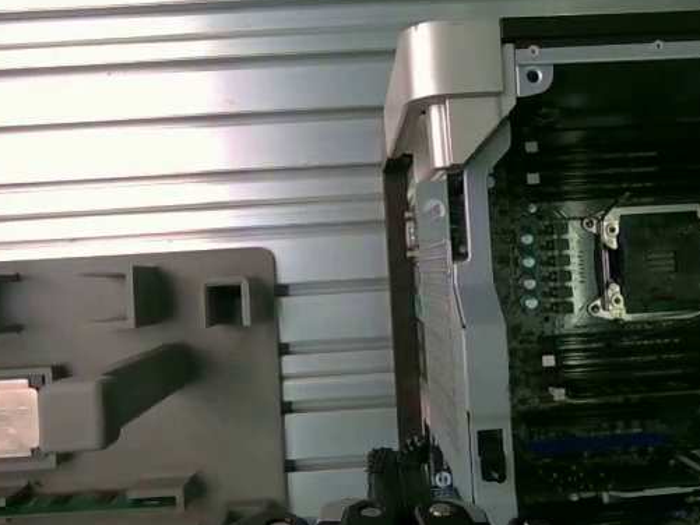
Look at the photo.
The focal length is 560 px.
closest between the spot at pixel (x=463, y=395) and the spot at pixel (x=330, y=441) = spot at pixel (x=463, y=395)
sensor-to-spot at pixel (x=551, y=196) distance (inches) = 14
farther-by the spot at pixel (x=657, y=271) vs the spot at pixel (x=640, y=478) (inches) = 2
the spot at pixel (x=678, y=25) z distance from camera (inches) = 8
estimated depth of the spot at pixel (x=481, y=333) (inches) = 8
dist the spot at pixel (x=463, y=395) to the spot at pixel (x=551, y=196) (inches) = 8
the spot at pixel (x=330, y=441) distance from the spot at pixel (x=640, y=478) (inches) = 7
